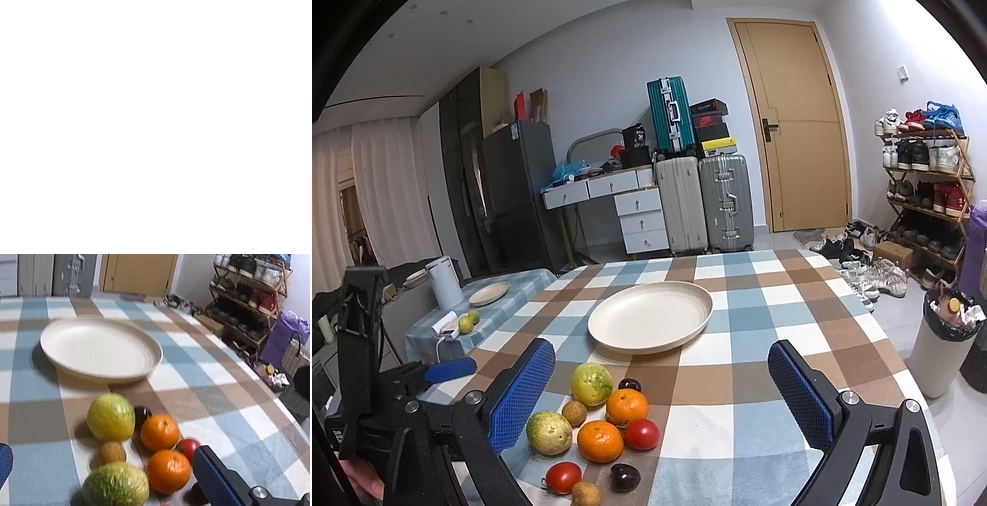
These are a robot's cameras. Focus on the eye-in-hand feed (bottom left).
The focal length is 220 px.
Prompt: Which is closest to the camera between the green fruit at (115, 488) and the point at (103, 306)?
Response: The green fruit at (115, 488).

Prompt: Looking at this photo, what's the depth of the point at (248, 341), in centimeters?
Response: 161.0 centimeters.

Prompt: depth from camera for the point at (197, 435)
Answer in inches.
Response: 10.4 inches.

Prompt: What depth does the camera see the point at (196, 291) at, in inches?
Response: 92.5 inches.

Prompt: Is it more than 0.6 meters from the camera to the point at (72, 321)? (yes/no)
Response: No.

